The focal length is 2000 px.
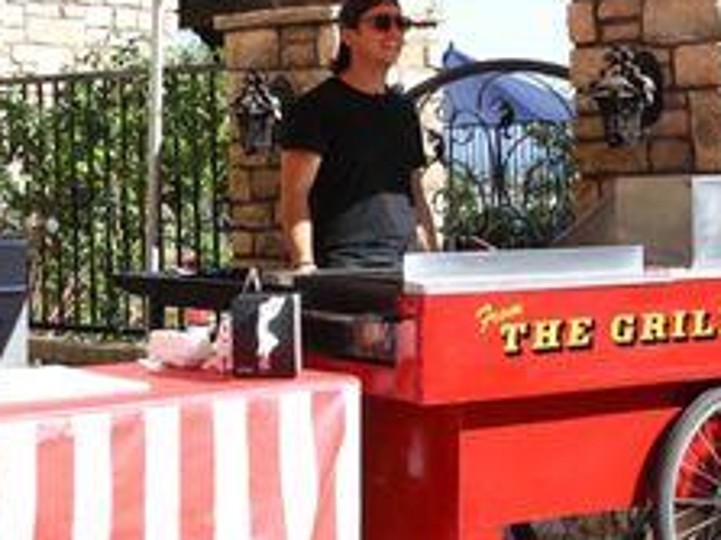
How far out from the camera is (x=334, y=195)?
6217 millimetres

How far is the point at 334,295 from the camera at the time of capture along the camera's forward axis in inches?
219

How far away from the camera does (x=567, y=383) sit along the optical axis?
5575 millimetres

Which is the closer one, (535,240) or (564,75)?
(564,75)

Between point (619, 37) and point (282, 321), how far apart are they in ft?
9.01

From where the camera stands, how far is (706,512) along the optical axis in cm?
634

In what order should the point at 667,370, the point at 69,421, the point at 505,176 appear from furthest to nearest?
1. the point at 505,176
2. the point at 667,370
3. the point at 69,421

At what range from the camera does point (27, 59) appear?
1120 centimetres

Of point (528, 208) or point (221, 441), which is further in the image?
point (528, 208)

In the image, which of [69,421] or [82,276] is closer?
[69,421]

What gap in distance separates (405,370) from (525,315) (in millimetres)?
382

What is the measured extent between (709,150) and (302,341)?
210cm

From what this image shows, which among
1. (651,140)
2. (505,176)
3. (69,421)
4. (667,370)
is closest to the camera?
(69,421)

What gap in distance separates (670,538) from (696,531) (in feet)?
1.42

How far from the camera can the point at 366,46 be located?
6.11m

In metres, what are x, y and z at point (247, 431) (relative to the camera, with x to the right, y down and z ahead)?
(-0.28, 0.39, 4.90)

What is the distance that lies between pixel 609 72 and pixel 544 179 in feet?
7.63

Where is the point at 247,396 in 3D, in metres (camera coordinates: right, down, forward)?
(-0.28, 0.31, 4.90)

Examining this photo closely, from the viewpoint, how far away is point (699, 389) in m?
6.08

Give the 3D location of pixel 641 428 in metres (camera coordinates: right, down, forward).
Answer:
(0.81, 0.45, 5.89)

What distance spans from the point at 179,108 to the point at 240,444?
17.0 feet

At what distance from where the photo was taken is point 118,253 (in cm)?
1007

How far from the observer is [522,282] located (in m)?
5.49
